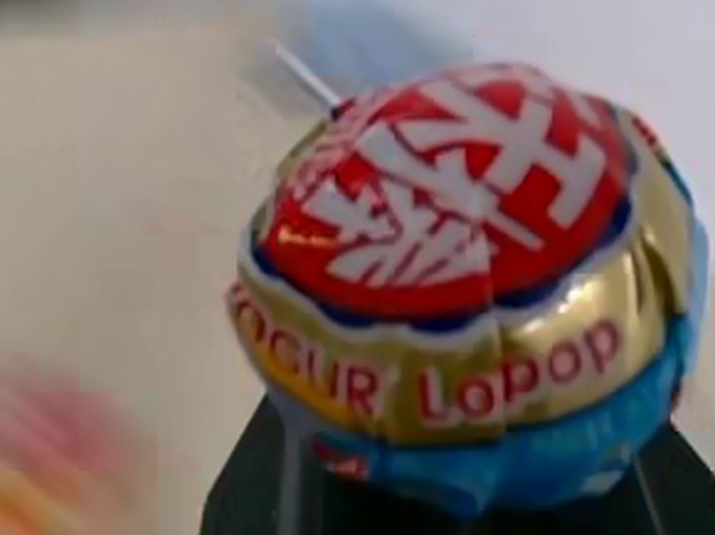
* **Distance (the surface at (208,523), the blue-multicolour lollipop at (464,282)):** 2.5 cm
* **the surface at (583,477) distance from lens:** 6.1 cm
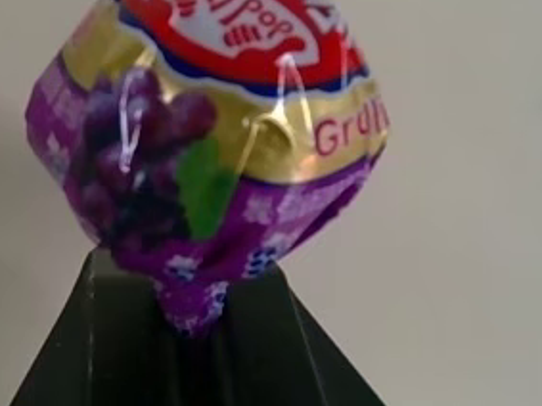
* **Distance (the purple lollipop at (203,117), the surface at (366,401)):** 3.0 cm
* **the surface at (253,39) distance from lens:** 6.4 cm
